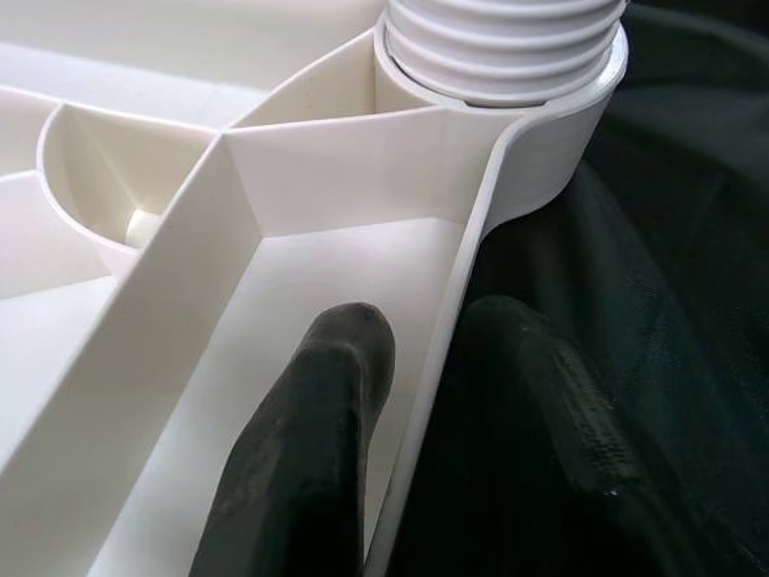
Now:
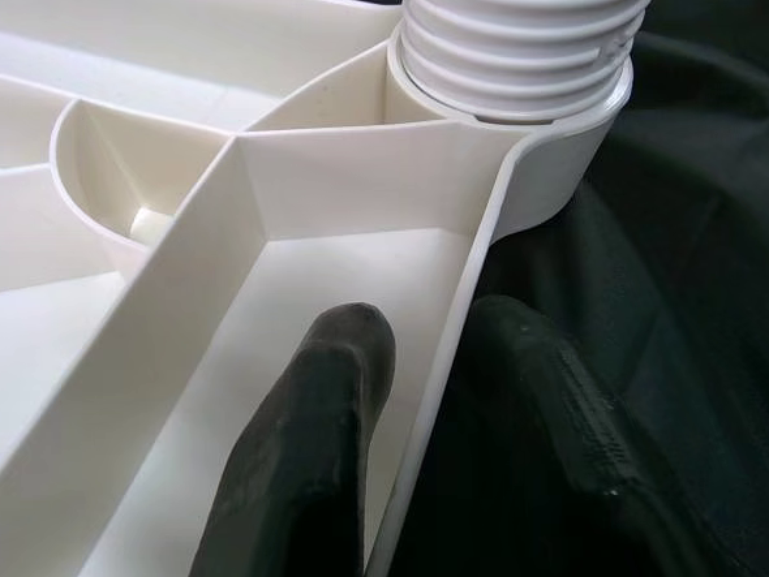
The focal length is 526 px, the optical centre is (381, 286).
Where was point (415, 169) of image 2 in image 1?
[408, 156]
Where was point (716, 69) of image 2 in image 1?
[718, 41]
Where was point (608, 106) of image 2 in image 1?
[601, 84]
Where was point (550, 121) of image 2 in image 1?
[542, 103]
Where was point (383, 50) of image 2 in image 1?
[370, 38]
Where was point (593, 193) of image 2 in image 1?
[594, 174]
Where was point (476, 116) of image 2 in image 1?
[465, 101]
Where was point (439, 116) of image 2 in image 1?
[428, 103]
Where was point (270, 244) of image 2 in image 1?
[265, 241]
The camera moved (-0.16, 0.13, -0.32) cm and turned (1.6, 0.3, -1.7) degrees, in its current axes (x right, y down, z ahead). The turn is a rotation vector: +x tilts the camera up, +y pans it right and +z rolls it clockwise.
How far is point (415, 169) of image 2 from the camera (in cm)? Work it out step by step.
Same point in image 1: (408, 156)
Lens distortion: small
With the camera's turn undone = (408, 156) rotated by (-1.6, -0.3, 1.7) degrees = (409, 172)
Shift in x = 409 - 415 = -6 px, too small to triangulate
Depth ≈ 11.7 cm
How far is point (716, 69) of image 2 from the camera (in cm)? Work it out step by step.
Same point in image 1: (718, 41)
Lens distortion: small
With the camera's turn undone = (718, 41) rotated by (-1.6, -0.3, 1.7) degrees = (717, 69)
Shift in x = 717 - 716 = 1 px, too small to triangulate
Depth ≈ 16.6 cm
